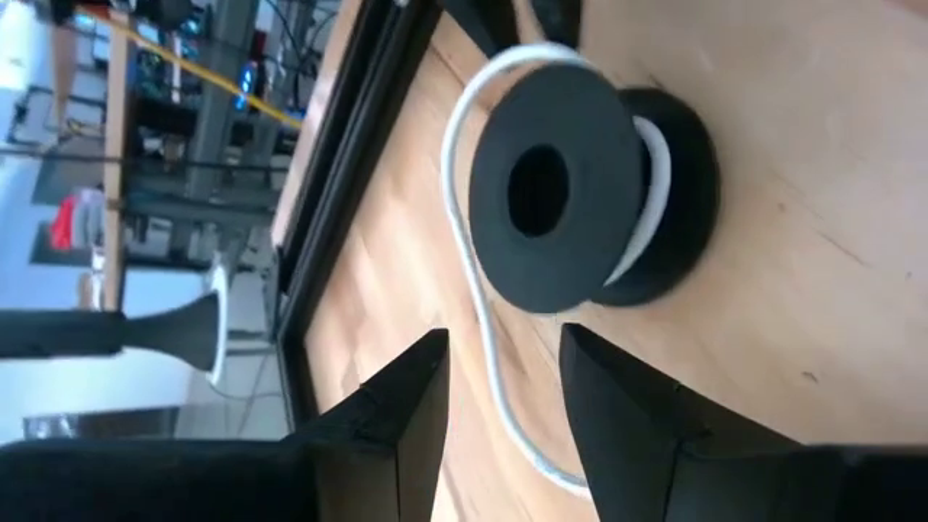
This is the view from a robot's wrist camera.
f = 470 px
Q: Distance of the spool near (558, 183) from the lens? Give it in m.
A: Maybe 0.132m.
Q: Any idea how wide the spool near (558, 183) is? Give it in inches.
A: Somewhere near 2.9in.
